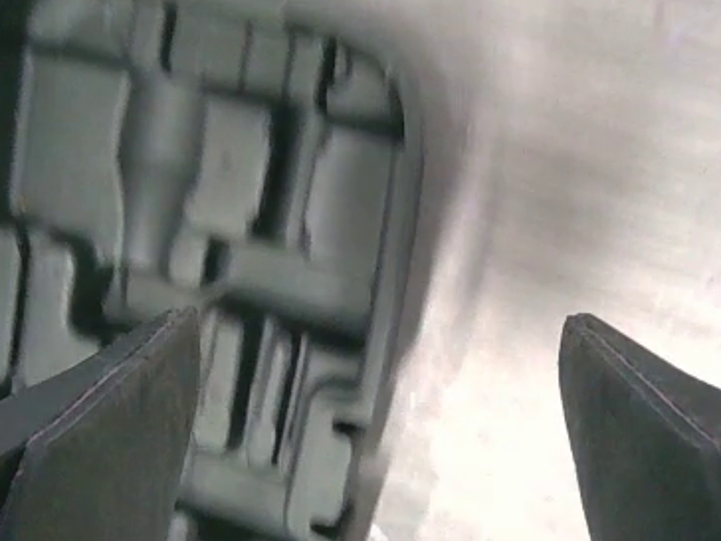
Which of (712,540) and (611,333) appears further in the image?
(611,333)

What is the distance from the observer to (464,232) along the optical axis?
0.763 feet

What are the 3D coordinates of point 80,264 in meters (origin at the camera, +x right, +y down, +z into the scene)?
(-0.084, -0.002, 0.237)

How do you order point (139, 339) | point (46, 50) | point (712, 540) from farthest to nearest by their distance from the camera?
point (46, 50) → point (139, 339) → point (712, 540)

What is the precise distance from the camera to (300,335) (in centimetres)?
23.6

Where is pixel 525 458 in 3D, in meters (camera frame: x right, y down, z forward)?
(0.051, 0.058, 0.242)

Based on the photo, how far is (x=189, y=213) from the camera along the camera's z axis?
0.784 feet

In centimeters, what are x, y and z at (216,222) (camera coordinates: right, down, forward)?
(-4.3, -1.5, 23.7)

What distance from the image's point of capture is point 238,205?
0.769 feet

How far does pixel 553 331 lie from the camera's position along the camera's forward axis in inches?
9.12

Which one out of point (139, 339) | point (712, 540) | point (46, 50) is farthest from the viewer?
point (46, 50)

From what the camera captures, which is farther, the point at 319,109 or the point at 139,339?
the point at 319,109

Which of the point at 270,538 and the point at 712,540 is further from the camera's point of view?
the point at 270,538

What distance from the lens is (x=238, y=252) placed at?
0.237 meters

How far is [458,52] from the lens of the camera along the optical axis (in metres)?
0.222

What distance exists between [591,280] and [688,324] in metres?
0.030

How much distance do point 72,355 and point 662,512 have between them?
0.638ft

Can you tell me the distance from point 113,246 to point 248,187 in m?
0.045

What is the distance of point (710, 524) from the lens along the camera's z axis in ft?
0.263

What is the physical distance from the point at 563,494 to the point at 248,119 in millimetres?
149

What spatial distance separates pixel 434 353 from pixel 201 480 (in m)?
0.083

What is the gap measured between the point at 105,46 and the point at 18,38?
0.034m

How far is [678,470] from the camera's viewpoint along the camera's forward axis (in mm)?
88
